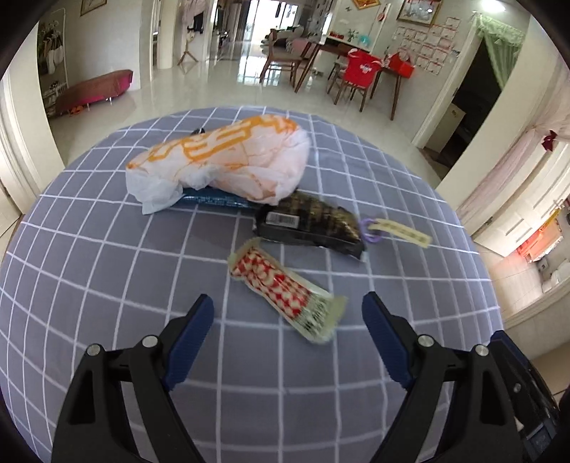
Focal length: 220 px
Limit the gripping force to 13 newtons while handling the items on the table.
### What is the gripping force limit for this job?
The gripping force limit is 13 newtons.

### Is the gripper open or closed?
It is open.

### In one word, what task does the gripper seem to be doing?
Picking

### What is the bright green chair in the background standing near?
The bright chair is red, not green.

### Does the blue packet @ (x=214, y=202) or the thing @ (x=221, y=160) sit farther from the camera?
The blue packet is the more distant one.

